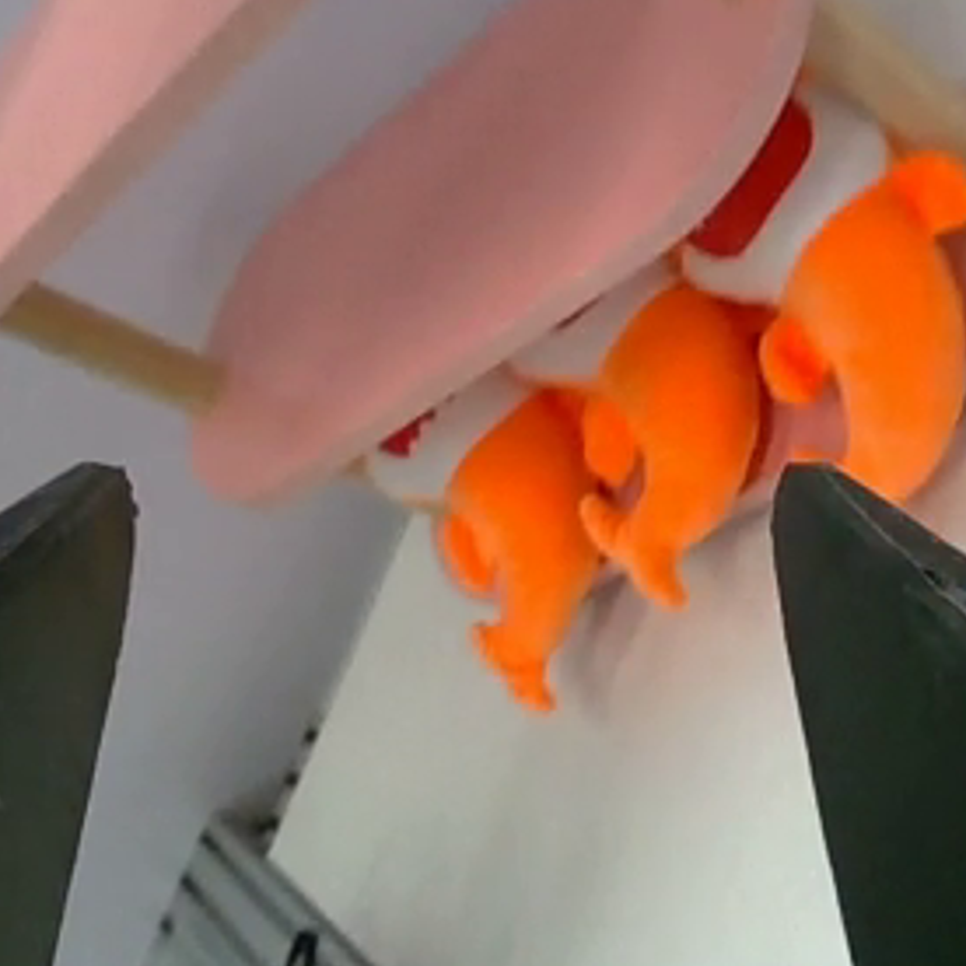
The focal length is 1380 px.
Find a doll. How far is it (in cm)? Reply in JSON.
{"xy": [824, 236], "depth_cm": 54.3}
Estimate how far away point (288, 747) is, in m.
0.904
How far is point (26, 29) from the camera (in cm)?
61.6
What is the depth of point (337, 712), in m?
0.850
